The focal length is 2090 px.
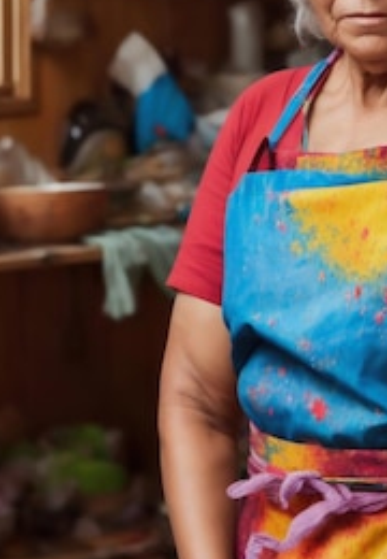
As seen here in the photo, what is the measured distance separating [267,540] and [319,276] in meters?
0.30

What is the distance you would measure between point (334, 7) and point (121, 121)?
328cm

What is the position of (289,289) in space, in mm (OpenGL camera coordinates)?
(101, -10, -2204)

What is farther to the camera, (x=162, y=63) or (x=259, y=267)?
(x=162, y=63)

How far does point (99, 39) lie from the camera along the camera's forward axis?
553 centimetres

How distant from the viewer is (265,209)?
7.37 ft

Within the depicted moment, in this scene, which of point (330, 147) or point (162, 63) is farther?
point (162, 63)

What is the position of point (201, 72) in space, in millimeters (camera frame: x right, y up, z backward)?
(21, 557, -5645)

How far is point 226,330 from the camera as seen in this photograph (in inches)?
92.4

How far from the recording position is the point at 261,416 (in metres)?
2.24

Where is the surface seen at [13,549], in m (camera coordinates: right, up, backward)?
(-0.43, -0.64, -4.99)

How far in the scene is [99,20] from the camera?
552cm

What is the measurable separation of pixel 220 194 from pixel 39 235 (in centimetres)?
257

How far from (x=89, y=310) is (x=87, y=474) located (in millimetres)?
556

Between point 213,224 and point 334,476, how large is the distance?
337mm

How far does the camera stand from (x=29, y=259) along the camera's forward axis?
4.80 metres

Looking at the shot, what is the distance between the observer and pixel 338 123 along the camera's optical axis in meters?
2.28

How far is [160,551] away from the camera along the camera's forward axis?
5118 mm

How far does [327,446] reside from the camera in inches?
86.2

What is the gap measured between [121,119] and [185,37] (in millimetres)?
379
